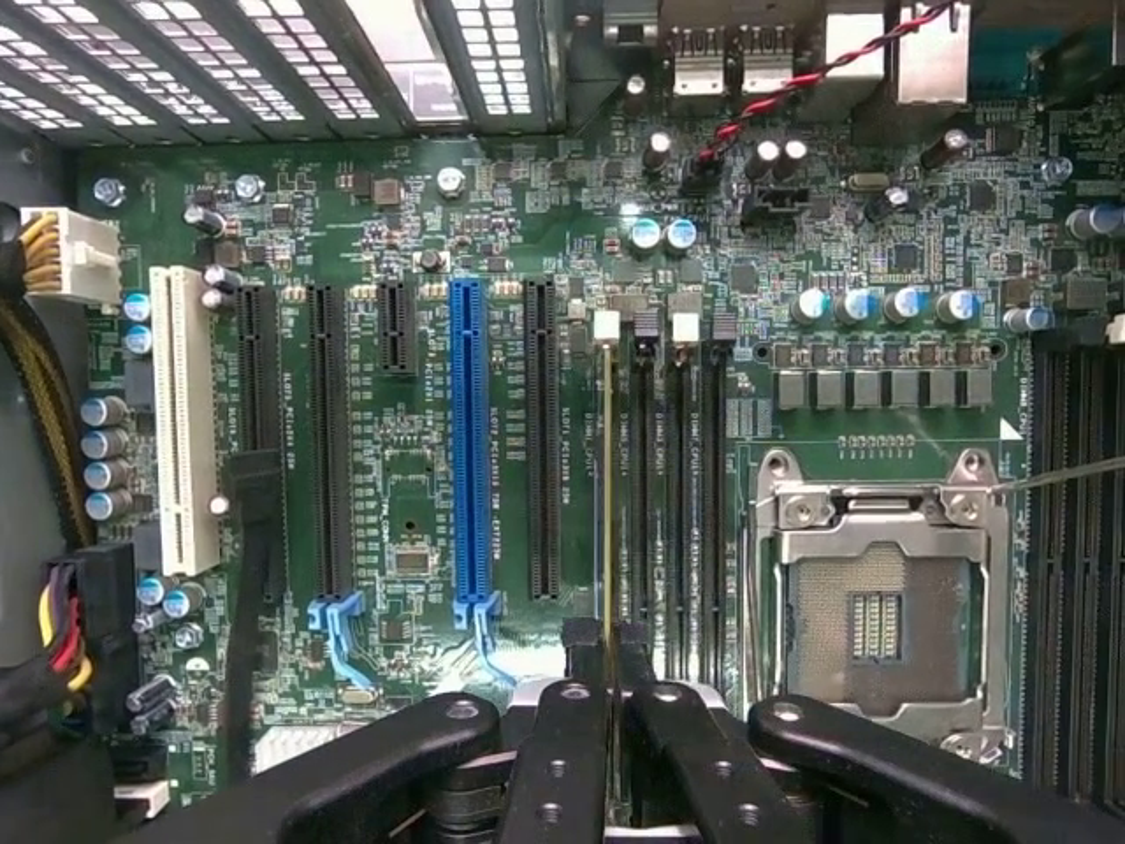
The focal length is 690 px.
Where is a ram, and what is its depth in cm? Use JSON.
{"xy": [610, 510], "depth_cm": 20.0}
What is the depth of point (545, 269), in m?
0.201
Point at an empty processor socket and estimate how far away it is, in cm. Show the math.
Pixel: (874, 625)
Opposite edges: (762, 603), (1008, 603)
Apparent size = 1008 − 762 = 246 px
True size ≈ 7.2 cm
Distance = focal length × true size ÷ apparent size = 690 × 7.2 ÷ 246 = 20.2 cm
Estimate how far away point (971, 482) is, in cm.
19.9
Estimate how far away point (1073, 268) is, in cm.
19.6
